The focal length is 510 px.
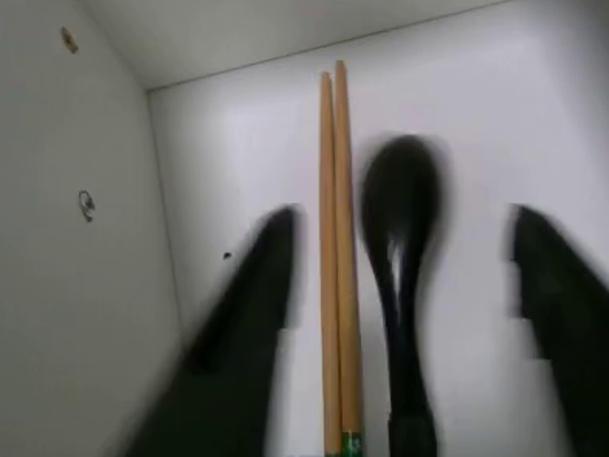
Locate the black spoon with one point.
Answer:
(405, 319)

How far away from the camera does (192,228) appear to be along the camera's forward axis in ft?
0.726

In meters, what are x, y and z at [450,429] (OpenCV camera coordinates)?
(0.049, 0.069, 0.166)

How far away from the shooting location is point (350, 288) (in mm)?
192

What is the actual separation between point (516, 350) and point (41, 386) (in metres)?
0.144

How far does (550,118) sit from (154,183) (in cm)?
16.9

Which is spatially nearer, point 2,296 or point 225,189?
point 2,296

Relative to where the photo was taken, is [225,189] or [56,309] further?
[225,189]

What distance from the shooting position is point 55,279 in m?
0.143

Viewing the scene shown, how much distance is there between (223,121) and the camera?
0.231m

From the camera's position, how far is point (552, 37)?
0.689 feet

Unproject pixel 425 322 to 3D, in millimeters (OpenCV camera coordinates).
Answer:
(44, 35, 181)

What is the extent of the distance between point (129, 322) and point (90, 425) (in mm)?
38

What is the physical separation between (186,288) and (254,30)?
111mm

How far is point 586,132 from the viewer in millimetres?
193

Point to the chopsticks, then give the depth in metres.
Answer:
(338, 265), 0.197 metres

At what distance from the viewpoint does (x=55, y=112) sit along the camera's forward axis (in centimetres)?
16.5

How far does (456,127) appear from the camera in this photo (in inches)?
8.05

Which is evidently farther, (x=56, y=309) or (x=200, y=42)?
(x=200, y=42)
